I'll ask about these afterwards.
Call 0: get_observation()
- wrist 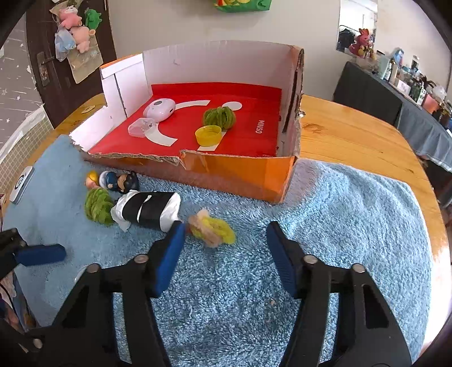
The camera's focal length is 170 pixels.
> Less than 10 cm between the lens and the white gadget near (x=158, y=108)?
No.
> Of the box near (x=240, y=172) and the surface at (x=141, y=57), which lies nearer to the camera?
The box near (x=240, y=172).
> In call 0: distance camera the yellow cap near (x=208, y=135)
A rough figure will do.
Approx. 19 cm.
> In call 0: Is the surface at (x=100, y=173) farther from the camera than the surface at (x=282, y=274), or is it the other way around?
The surface at (x=100, y=173).
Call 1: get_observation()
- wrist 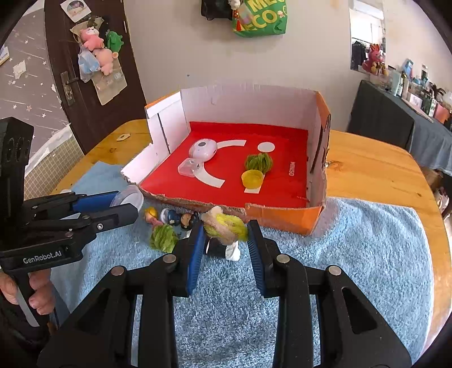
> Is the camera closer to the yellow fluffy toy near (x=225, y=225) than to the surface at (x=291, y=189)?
Yes.
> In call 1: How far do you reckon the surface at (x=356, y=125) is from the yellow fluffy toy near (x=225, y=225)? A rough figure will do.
Approx. 132 cm.
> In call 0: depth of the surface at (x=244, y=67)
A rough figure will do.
Approx. 24 cm.
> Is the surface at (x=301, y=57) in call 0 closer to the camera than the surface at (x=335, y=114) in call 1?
Yes.
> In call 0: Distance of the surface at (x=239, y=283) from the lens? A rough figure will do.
Approx. 10 cm.
